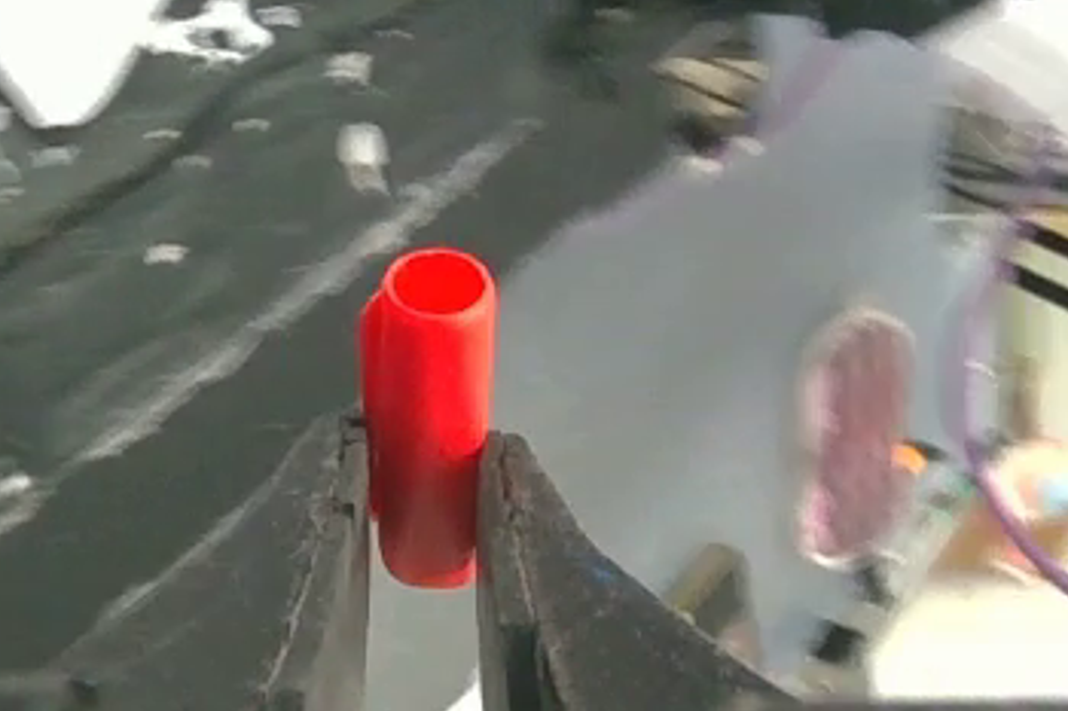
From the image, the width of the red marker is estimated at 1.2 cm.
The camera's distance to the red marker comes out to 12.5 cm.
